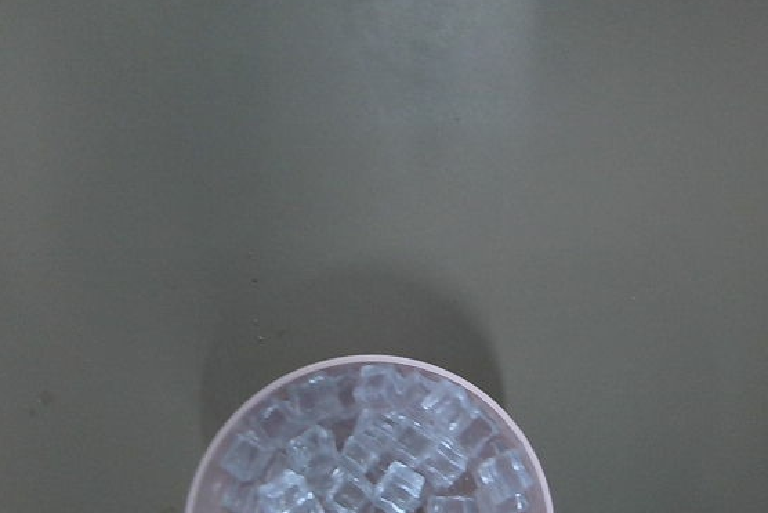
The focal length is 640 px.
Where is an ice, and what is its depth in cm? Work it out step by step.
Position in the image: (397, 495)
Edge pixels: (380, 479), (419, 504)
Size in the image = √((419 − 380)² + (504 − 479)²) = 46 px
Physical size ≈ 2.8 cm
Distance = focal length × physical size / size in the image = 640 × 2.8 / 46 = 39.0 cm
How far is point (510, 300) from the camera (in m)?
0.436
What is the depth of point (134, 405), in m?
0.432
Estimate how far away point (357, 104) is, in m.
0.427
